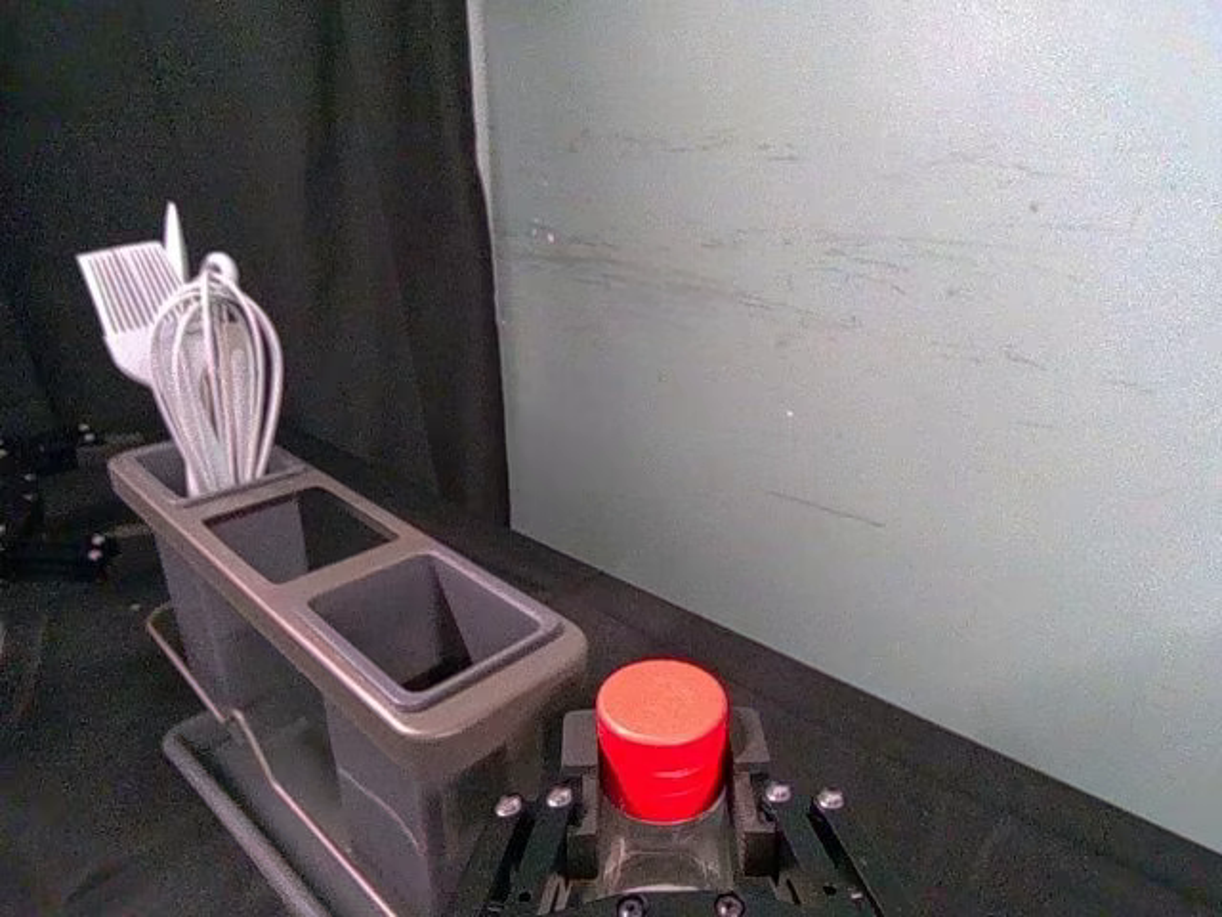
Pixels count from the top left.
Please check if the red cap's width goes beyond 1 cm. Format: JSON
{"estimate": true}
What depth does the camera see the red cap at (centimetres)? Format: JSON
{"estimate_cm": 13.6}
